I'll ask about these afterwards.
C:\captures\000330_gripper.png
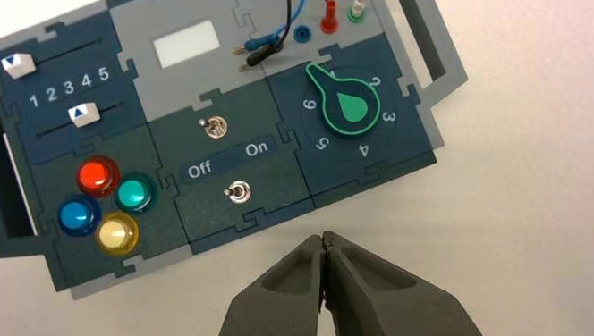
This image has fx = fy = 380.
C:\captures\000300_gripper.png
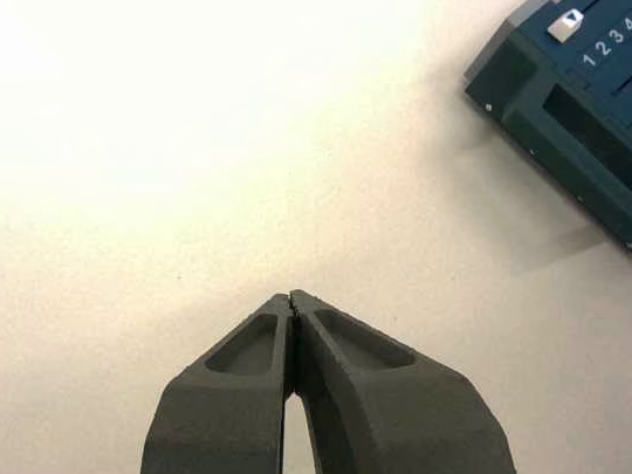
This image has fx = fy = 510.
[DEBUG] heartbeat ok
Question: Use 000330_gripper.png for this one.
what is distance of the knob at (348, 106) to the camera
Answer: Looks like 0.270 m.

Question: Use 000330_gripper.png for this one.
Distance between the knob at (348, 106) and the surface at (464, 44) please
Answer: I'd say 0.190 m.

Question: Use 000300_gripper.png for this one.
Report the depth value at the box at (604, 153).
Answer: The box at (604, 153) sits about 0.364 m away.

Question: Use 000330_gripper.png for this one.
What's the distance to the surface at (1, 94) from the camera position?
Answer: Depth: 0.300 m.

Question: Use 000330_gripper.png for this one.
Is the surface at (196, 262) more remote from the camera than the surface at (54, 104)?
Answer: yes

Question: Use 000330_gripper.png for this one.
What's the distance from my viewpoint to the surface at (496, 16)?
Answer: That's 0.384 m.

